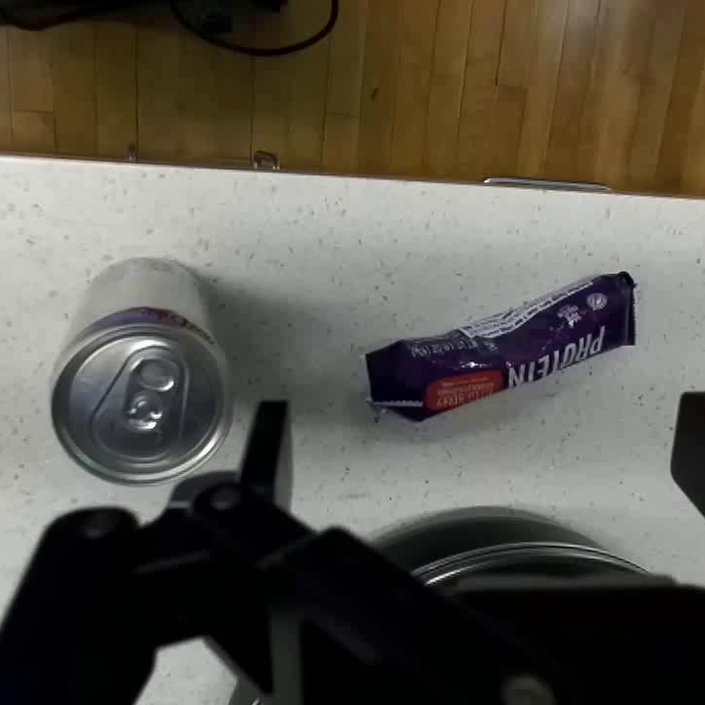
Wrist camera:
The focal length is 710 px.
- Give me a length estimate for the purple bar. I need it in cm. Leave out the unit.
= 14.0
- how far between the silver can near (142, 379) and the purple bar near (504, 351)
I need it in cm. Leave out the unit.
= 18.5
